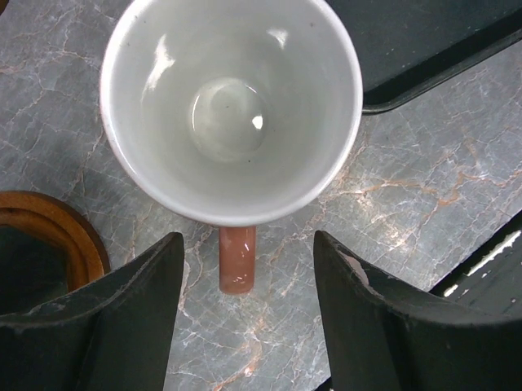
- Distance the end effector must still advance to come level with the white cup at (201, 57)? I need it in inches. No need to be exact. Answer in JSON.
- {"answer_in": 2}
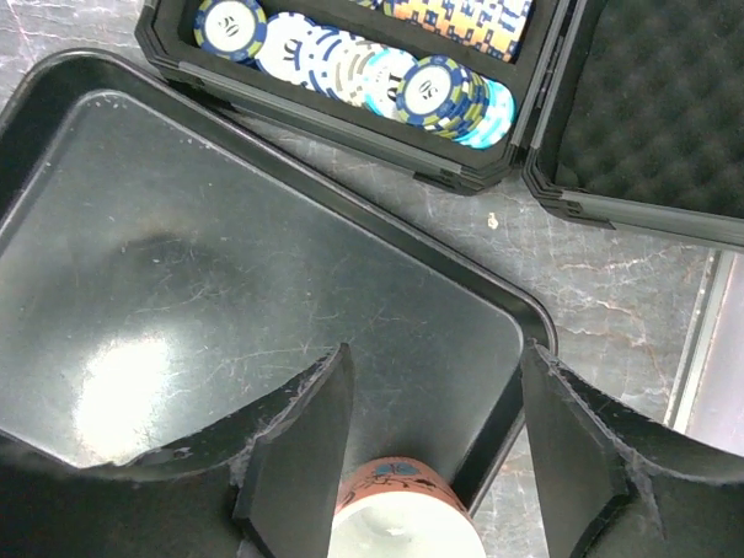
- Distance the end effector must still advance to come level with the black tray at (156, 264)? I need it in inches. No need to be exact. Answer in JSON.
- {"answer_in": 5}
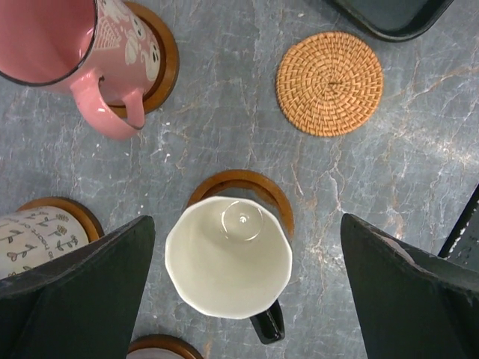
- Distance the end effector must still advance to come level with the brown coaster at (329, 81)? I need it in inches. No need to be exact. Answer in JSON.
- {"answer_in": 7}
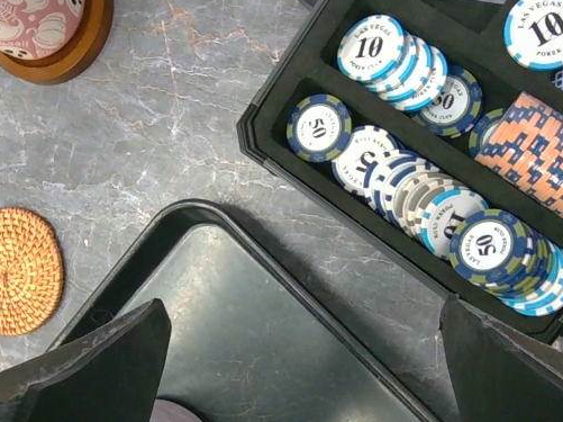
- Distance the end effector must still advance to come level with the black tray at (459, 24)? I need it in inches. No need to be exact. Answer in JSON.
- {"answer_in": 7}
